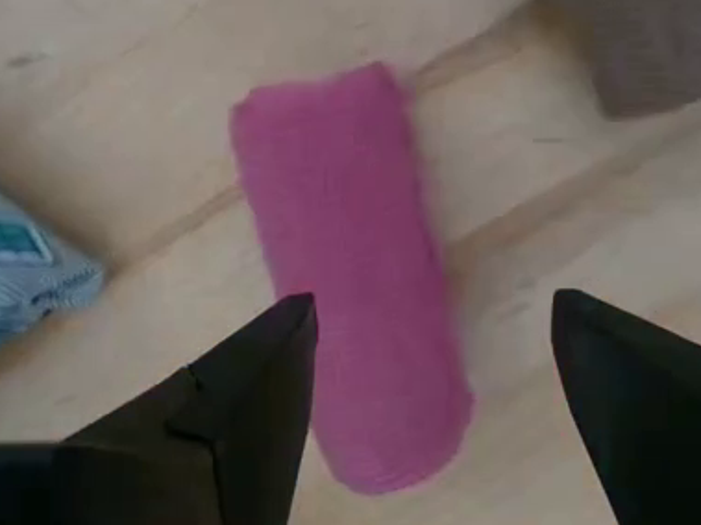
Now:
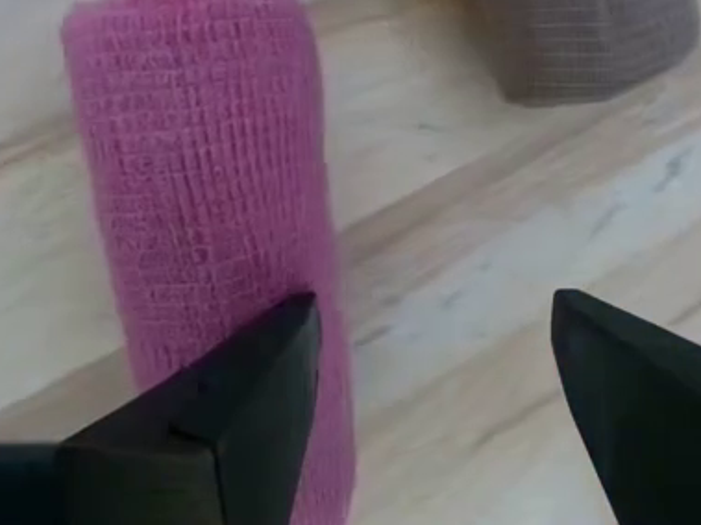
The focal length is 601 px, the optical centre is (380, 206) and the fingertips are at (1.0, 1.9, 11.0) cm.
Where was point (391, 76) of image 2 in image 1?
[516, 103]
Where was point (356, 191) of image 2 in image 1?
[490, 195]
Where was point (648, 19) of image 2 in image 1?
out of view
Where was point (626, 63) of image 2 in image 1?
[690, 77]
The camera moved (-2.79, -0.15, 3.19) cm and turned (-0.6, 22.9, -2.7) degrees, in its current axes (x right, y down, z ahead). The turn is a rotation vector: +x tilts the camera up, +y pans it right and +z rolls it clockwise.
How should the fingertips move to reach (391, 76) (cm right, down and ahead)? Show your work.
In image 1: (516, 103)
Lens distortion: small
With the camera's turn undone = (516, 103) rotated by (0.6, -22.9, 2.7) degrees = (277, 98)
Shift in x = 277 − 391 = -114 px
Pixels from centre = 277 − 380 = -103 px
Depth = (focal length × move right − pixels from centre × move ahead) / shift = (601 × (-2.79) − (-103) × 3.19) / (-114) = (-1676.79 − (-328.57)) / (-114) = -1348.22 / (-114) = 11.8 cm
Right of the camera = (x − centre x) × depth / focal length = (391 − 380) × 11.8 / 601 = 0.2 cm
Down from the camera = (y − centre y) × depth / focal length = (76 − 206) × 11.8 / 601 = -2.6 cm
From the fingertips = (right, down, depth) − fingertips = (0.2, -2.6, 11.8) − (1.0, 1.9, 11.0) = (-0.8, -4.5, 0.8) cm
If I closed now, would that point be between the fingertips? no
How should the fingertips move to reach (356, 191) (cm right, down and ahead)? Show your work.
In image 1: (490, 195)
Lens distortion: small
With the camera's turn undone = (490, 195) rotated by (0.6, -22.9, 2.7) degrees = (247, 188)
Shift in x = 247 − 356 = -109 px
Pixels from centre = 247 − 380 = -133 px
Depth = (focal length × move right − pixels from centre × move ahead) / shift = (601 × (-2.79) − (-133) × 3.19) / (-109) = (-1676.79 − (-424.27)) / (-109) = -1252.52 / (-109) = 11.5 cm
Right of the camera = (x − centre x) × depth / focal length = (356 − 380) × 11.5 / 601 = -0.5 cm
Down from the camera = (y − centre y) × depth / focal length = (191 − 206) × 11.5 / 601 = -0.3 cm
From the fingertips = (right, down, depth) − fingertips = (-0.5, -0.3, 11.5) − (1.0, 1.9, 11.0) = (-1.5, -2.2, 0.5) cm
If I closed now, would that point be between the fingertips? no
